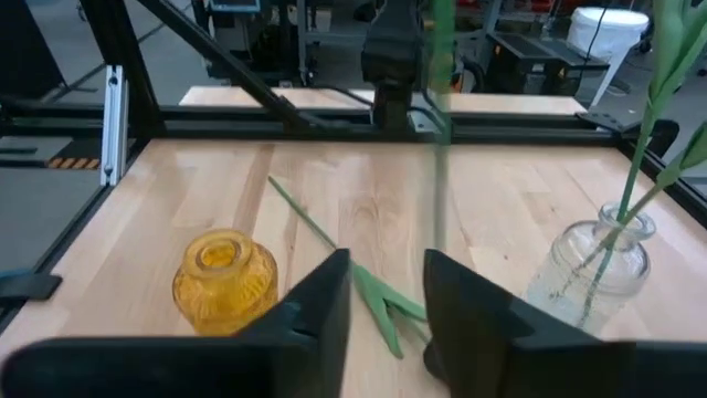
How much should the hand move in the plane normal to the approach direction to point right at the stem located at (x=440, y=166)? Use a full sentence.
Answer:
The sideways and vertical offset from the gripper's axis to the stem located at (x=440, y=166) is 105 mm right and 73 mm down.
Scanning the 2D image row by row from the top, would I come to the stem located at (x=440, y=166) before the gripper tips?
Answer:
Yes.
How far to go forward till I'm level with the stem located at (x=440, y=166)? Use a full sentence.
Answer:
The forward offset of the stem located at (x=440, y=166) from the gripper's fingertips along the gripper's axis is 380 mm.
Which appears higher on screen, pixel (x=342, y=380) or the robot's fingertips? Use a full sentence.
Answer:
In the shot, the robot's fingertips appear higher than pixel (x=342, y=380).
